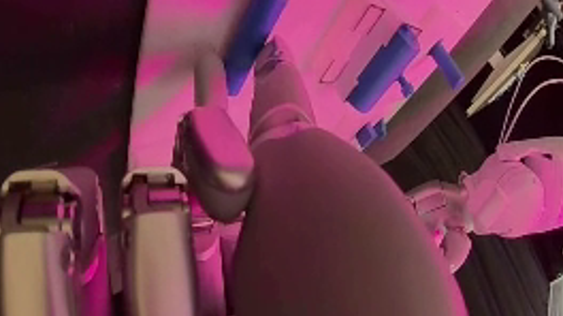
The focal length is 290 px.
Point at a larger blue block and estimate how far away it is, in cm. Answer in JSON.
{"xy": [384, 67], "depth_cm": 18.9}
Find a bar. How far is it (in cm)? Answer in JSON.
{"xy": [254, 26], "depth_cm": 12.7}
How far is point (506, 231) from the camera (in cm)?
31.6
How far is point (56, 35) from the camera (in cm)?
8.8
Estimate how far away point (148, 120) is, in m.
0.145
